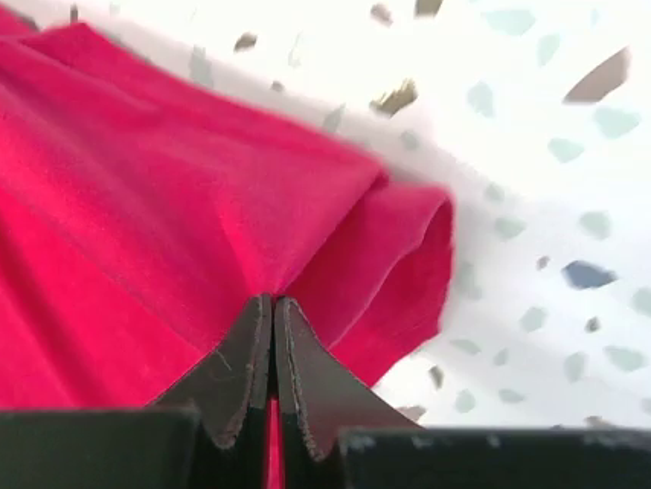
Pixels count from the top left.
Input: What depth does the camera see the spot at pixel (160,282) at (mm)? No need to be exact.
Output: approximately 211 millimeters
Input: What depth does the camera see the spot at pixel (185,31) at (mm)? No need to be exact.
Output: approximately 257 millimeters
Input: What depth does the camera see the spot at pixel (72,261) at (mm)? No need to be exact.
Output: approximately 282 millimeters
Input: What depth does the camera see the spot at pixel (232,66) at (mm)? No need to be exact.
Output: approximately 258 millimeters
